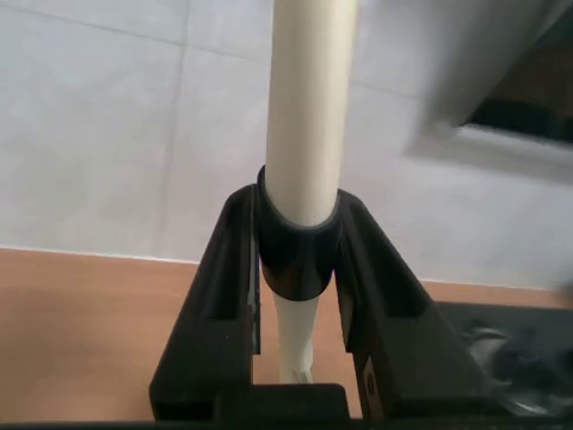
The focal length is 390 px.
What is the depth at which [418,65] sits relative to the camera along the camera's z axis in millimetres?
616

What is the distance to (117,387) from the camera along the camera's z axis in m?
0.468

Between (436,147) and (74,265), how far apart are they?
65.3 centimetres

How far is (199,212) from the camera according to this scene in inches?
26.19

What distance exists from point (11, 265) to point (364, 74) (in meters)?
0.618

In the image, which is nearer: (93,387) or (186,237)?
(93,387)

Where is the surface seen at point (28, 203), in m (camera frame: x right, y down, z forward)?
(-0.404, -0.018, 0.582)

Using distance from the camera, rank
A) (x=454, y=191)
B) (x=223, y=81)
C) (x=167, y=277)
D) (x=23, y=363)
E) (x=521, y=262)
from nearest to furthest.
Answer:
(x=23, y=363)
(x=223, y=81)
(x=167, y=277)
(x=454, y=191)
(x=521, y=262)

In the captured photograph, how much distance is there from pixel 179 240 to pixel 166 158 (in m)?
0.163

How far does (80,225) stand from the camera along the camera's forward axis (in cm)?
62.5

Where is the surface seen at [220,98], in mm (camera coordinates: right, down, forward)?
(-98, -170, 567)

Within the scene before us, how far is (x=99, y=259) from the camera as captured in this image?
645 mm

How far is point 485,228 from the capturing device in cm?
87.2

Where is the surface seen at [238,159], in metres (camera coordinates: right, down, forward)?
(-0.080, -0.090, 0.628)

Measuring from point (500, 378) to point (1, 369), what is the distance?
0.745 metres

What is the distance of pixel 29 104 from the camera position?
1.661 feet

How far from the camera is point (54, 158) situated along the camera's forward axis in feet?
1.817

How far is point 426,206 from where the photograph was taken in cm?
78.7

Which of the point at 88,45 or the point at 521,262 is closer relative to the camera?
the point at 88,45

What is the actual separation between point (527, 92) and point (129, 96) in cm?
53.7

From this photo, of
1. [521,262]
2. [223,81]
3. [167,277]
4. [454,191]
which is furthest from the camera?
[521,262]

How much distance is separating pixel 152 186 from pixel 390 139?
407 mm
